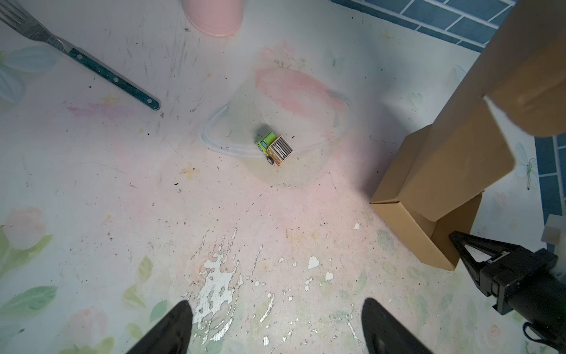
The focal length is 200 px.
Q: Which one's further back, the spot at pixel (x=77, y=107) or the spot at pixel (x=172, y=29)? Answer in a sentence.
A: From the camera's viewpoint, the farther of the spot at pixel (x=77, y=107) and the spot at pixel (x=172, y=29) is the spot at pixel (x=172, y=29).
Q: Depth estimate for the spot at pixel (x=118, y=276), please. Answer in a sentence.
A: The distance between the lens and the spot at pixel (x=118, y=276) is 25.6 cm.
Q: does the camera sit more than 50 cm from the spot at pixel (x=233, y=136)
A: no
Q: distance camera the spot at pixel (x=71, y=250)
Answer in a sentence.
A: The z-distance from the camera to the spot at pixel (x=71, y=250) is 24.6 cm.
